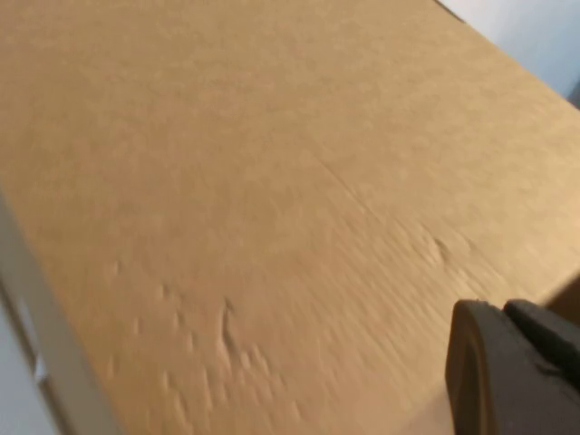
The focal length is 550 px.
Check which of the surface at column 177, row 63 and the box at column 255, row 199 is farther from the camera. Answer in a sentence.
Depth comparison of the surface at column 177, row 63 and the box at column 255, row 199: the farther is the surface at column 177, row 63.
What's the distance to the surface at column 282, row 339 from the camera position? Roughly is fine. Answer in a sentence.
The distance from the camera to the surface at column 282, row 339 is 17 centimetres.
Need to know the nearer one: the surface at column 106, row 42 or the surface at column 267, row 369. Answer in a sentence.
Depth-wise, of the surface at column 106, row 42 and the surface at column 267, row 369, the nearer is the surface at column 267, row 369.
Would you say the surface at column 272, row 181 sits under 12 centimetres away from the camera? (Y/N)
N
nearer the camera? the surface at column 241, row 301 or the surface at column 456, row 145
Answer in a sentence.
Weighing the surface at column 241, row 301 against the surface at column 456, row 145 for camera distance, the nearer is the surface at column 241, row 301.
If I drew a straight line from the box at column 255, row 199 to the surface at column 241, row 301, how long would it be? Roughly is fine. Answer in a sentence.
From the box at column 255, row 199 to the surface at column 241, row 301 it is 4 centimetres.
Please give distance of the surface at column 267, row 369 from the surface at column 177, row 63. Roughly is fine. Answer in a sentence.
The 3D distance between the surface at column 267, row 369 and the surface at column 177, row 63 comes to 15 centimetres.
